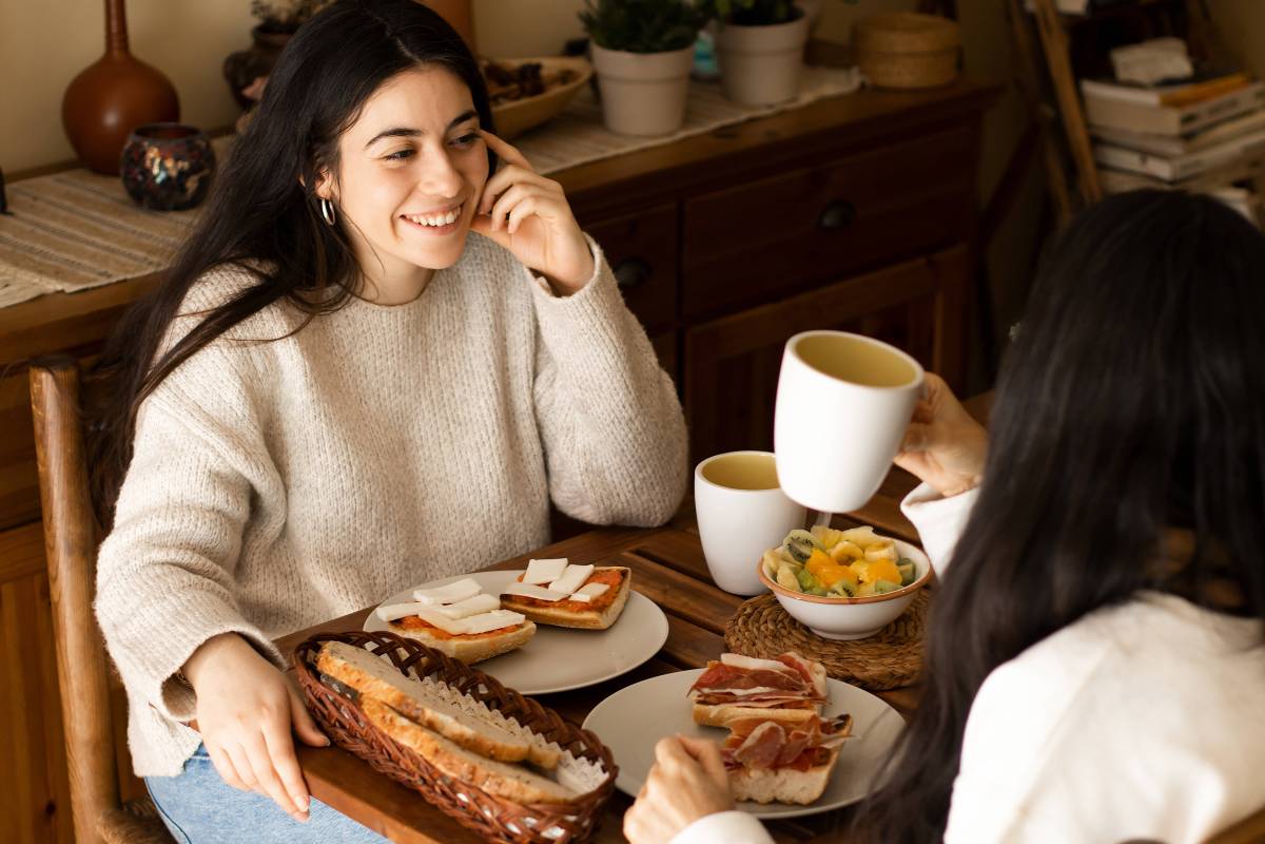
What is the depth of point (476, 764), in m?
1.82
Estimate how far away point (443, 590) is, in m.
2.10
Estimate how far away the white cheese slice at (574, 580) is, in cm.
212.6
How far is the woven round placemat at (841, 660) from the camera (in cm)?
206.7
